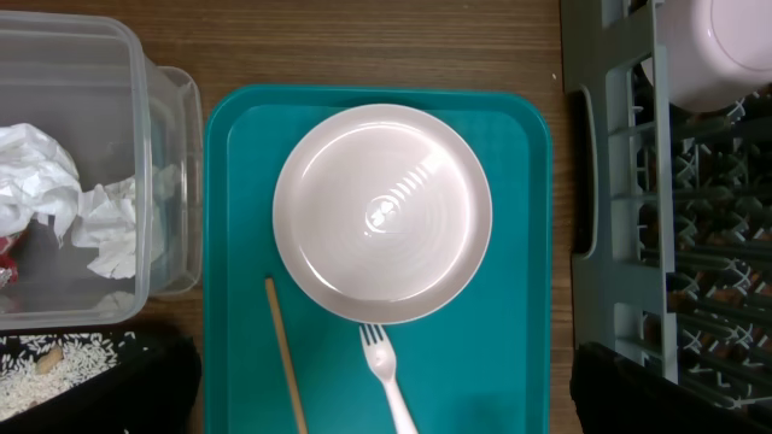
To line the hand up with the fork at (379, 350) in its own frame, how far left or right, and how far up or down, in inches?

Aligning the claw with the fork at (379, 350) in the gripper frame takes 0.3 in left and 7.3 in down.

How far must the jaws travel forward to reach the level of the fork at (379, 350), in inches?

The fork at (379, 350) is 7.5 in ahead.

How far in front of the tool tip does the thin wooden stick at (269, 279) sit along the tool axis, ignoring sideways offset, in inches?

8.3 in forward.

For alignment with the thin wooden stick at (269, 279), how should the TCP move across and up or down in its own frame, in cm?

It's 10.2 cm left and 12.5 cm down in the gripper's frame.

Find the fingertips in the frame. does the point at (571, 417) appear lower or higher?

In the frame, the point at (571, 417) appears lower than the fingertips.

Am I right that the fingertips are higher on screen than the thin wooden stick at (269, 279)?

No.

